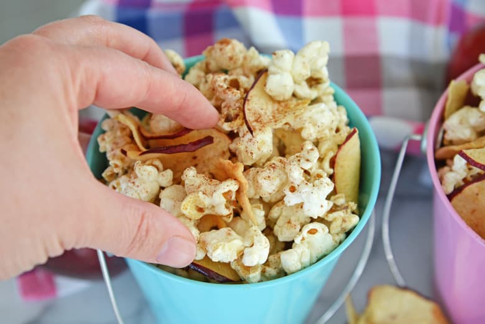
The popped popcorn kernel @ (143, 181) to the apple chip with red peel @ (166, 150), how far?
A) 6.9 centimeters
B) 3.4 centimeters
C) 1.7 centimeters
C
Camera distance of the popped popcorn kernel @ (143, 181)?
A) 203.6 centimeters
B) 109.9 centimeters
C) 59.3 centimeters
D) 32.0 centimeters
D
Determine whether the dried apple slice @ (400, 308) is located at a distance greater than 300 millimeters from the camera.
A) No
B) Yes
B
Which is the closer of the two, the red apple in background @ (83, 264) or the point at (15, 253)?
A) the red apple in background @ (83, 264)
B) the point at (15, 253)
B
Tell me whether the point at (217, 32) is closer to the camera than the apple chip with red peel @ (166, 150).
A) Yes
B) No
B
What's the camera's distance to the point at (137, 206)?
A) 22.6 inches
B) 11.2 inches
B
